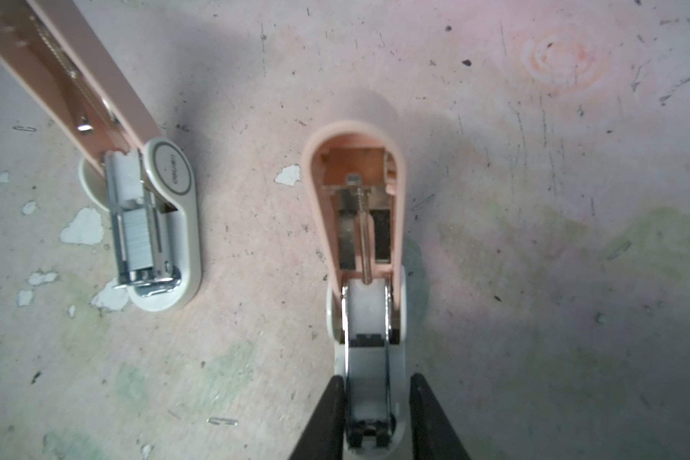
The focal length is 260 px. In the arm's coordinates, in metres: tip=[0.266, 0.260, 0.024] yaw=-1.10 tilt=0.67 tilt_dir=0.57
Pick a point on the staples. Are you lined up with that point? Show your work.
Staples: pixel (137, 238)
Spot straight below the gripper: (371, 389)
Error right in the picture ~ -0.093 m
Error up in the picture ~ 0.052 m
Picture right, in the arm's axes = (cos(yaw), sin(yaw)) = (cos(-1.10), sin(-1.10)) = (0.454, -0.891)
Picture up, in the arm's axes = (-sin(yaw), cos(yaw)) = (0.891, 0.454)
Move = error right * picture right + error up * picture up = -0.093 * (0.454, -0.891) + 0.052 * (0.891, 0.454) = (0.004, 0.106) m
New position = tip + move = (0.266, 0.260) + (0.004, 0.106) = (0.270, 0.366) m
Length of the move = sqrt(0.004**2 + 0.106**2) = 0.106 m
Lined up (within 0.02 m)? 0.106 >= 0.02, so no
